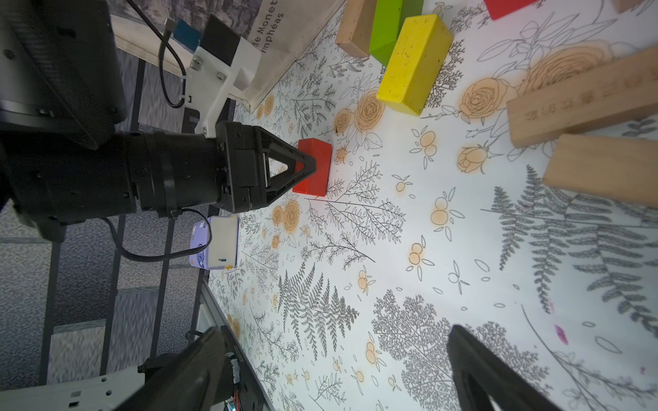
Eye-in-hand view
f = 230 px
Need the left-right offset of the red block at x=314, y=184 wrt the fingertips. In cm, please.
2.3 centimetres left, roughly.
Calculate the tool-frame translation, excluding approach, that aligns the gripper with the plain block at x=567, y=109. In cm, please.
Move the gripper 12.0 centimetres right and 7.7 centimetres up.
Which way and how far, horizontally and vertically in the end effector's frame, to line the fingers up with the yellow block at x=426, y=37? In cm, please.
Go 6.7 centimetres right and 11.6 centimetres up.
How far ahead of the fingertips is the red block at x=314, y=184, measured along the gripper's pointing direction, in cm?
18.6 centimetres from the fingertips.
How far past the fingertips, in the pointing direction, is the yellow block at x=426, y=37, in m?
It's 0.139 metres.
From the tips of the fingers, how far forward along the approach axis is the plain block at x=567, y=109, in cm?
6.5 centimetres.
